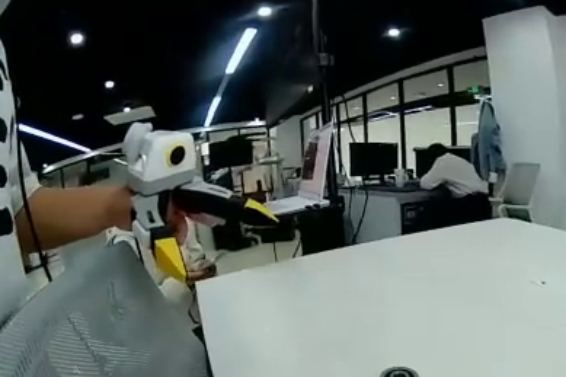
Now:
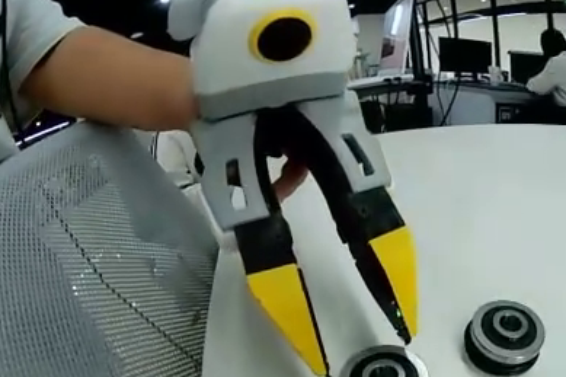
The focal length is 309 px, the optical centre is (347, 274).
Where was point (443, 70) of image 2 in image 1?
[353, 175]
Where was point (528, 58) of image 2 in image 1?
[430, 154]
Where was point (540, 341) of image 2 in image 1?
out of view
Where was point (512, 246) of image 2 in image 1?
[403, 337]
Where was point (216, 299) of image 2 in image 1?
out of view
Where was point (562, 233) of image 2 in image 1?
[437, 323]
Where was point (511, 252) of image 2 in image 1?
[401, 341]
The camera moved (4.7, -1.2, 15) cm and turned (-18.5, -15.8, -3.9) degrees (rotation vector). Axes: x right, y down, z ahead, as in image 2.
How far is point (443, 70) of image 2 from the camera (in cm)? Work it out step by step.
Match in image 1: (353, 175)
Lens distortion: too large to triangulate
Depth by eye ≈ 212.8 cm
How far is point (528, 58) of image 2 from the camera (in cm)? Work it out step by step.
Match in image 1: (430, 154)
Lens distortion: too large to triangulate
Depth by eye ≈ 214.8 cm
